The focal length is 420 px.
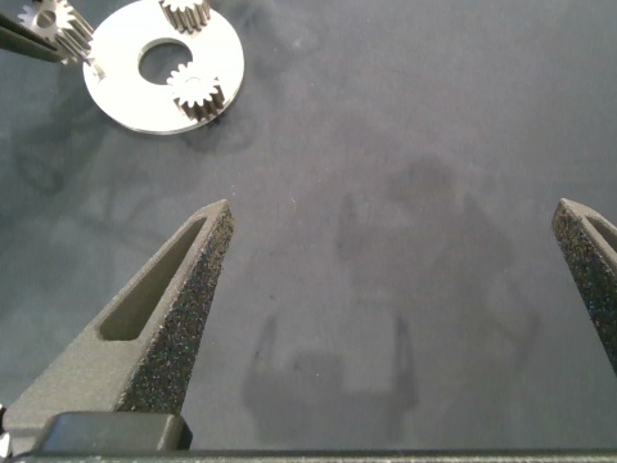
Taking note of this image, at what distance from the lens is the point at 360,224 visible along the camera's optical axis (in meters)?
0.356

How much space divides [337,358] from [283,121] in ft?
0.693

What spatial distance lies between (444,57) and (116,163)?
0.318 meters

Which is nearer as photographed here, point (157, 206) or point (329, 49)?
point (157, 206)

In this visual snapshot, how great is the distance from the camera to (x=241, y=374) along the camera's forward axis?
0.328 m

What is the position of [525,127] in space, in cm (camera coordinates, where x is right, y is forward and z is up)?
(20.6, 37.6, 9.9)

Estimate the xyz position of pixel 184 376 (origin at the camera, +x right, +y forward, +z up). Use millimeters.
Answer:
(-27, 94, -31)

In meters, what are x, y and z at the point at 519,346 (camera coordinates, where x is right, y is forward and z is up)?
(0.174, 0.326, -0.095)

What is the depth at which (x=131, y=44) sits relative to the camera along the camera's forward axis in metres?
0.396

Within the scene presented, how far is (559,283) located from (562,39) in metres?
0.255

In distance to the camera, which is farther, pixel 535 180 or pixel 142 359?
pixel 535 180

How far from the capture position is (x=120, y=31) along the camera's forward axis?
39.7 cm

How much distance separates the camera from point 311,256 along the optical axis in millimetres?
350

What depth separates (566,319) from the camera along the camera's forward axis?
330 millimetres

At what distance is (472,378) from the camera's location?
0.321 metres

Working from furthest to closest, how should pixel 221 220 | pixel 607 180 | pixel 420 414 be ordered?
pixel 607 180 → pixel 420 414 → pixel 221 220

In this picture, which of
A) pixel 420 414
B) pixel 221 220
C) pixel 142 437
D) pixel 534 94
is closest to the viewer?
pixel 142 437

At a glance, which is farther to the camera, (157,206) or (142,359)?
(157,206)

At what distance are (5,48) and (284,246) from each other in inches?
9.34

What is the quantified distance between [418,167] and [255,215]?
0.492ft

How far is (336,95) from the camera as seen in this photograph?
38.8 centimetres

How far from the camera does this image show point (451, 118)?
380 mm

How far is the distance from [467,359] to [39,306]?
1.112ft
